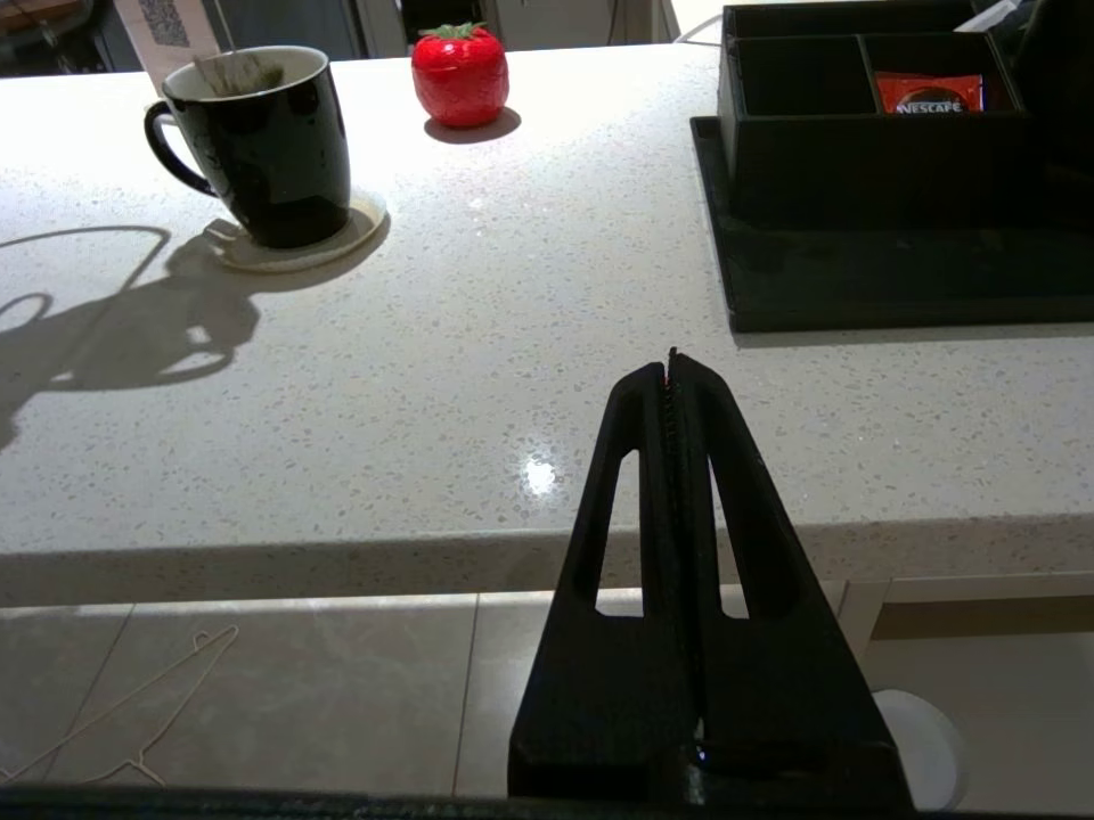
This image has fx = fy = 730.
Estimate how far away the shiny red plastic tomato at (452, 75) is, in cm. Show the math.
True span ~ 6.8 cm
Edges: (415, 80), (506, 70)
Apparent span = sqrt((506 - 415)**2 + (80 - 70)**2) = 92 px
Distance from the camera = focal length * true span / apparent span = 730 * 6.8 / 92 = 54.0 cm
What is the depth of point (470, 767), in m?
1.031
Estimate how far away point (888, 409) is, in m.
0.314
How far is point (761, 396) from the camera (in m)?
0.324
